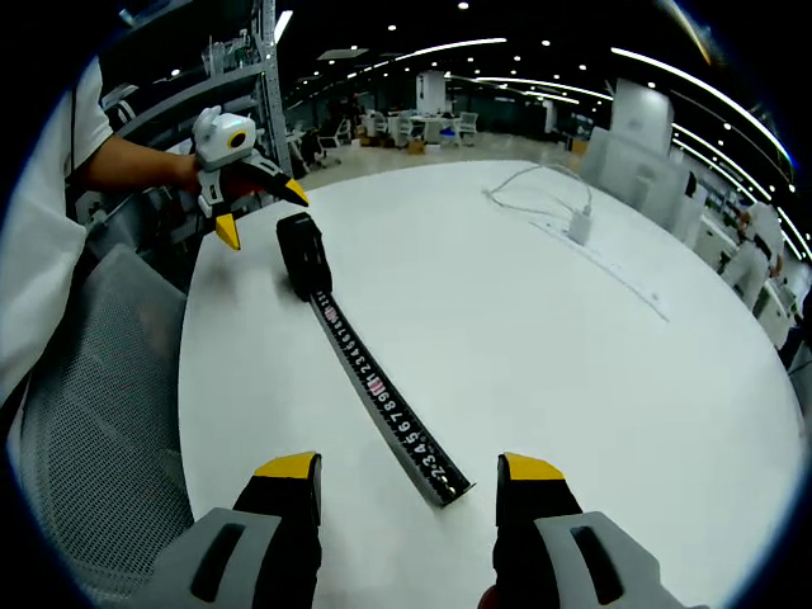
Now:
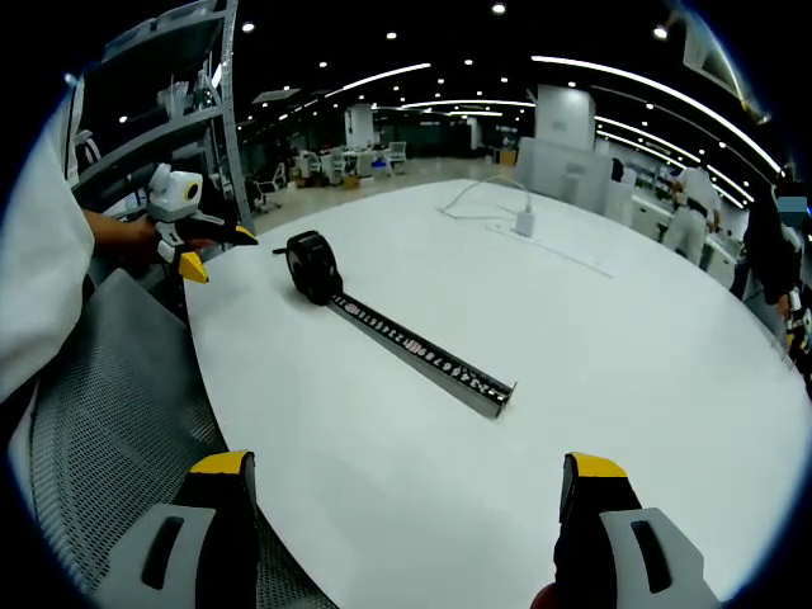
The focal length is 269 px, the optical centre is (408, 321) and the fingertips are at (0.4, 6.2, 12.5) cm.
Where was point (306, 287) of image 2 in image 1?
[292, 276]
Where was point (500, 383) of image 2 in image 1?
[459, 472]
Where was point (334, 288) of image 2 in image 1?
[321, 282]
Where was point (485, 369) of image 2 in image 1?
[446, 448]
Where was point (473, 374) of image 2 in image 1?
[432, 449]
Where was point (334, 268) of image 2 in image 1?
[322, 257]
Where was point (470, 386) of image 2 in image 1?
[421, 463]
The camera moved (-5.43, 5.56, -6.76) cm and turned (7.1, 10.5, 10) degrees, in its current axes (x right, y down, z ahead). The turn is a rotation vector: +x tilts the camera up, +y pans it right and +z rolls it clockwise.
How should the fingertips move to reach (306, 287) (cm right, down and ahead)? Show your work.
Same point in image 1: (292, 276)
Lens distortion: small
With the camera's turn undone = (292, 276) rotated by (-7.1, -10.5, -10) degrees = (225, 334)
Parallax in x = 225 - 306 = -81 px
Pixels from centre = 225 - 408 = -183 px
Depth = (focal length * move right - pixels from centre * move ahead) / parallax = (269 * (-5.43) - (-183) * (-6.76)) / (-81) = (-1460.67 - 1237.08) / (-81) = -2697.75 / (-81) = 33.3 cm
Right of the camera: about -13.4 cm
Down from the camera: about -4.5 cm
From the fingertips = (right, down, depth) - fingertips = (-13.4, -4.5, 33.3) - (0.4, 6.2, 12.5) = (-13.8, -10.7, 20.8) cm
Between the fingers? no
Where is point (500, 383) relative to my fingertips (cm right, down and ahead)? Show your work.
Same point in image 1: (459, 472)
Lens distortion: too large to triangulate
Estimated depth: about 21.0 cm
Right of the camera: about 7.6 cm
Down from the camera: about 5.1 cm
From the fingertips = (right, down, depth) - fingertips = (7.6, 5.1, 21.0) - (0.4, 6.2, 12.5) = (7.2, -1.1, 8.5) cm
Between the fingers? no
